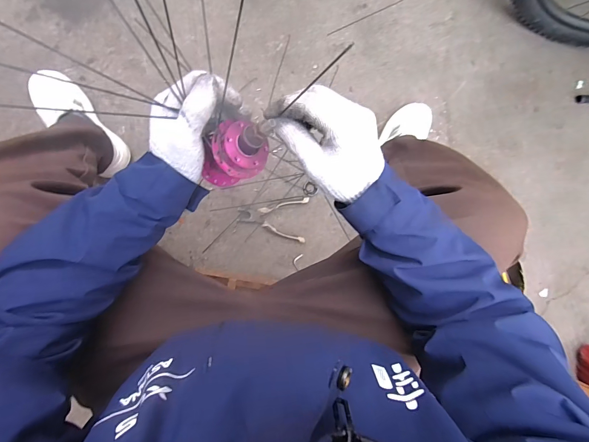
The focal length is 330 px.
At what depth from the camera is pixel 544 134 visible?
3.442ft

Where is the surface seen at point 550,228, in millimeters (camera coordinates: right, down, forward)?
(775, 21, 1060)

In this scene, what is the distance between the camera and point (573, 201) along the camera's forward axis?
3.520ft

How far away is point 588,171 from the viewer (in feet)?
3.53

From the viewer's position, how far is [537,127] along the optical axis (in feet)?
3.43

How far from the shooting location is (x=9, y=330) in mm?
265

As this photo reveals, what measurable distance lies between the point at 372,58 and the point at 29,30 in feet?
2.88

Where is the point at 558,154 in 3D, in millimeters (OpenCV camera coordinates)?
(808, -209, 1060)

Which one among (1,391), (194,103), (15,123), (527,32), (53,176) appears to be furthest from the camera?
(527,32)

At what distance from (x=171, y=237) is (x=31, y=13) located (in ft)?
2.07

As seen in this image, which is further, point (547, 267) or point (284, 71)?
point (547, 267)

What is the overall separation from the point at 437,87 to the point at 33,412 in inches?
42.85

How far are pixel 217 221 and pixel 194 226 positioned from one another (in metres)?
0.06

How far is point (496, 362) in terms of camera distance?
1.037ft

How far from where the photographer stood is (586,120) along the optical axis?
1.06 meters

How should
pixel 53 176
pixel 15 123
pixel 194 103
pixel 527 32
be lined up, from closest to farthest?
pixel 194 103 → pixel 53 176 → pixel 15 123 → pixel 527 32

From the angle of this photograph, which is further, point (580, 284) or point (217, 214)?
point (580, 284)

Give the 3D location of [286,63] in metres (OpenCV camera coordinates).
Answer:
(-0.025, -0.428, 0.866)

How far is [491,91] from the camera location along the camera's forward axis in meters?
1.00

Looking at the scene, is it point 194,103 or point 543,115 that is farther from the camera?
point 543,115

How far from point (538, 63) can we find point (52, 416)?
1.39 m

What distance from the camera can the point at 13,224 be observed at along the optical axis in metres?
0.34

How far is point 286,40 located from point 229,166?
0.67m
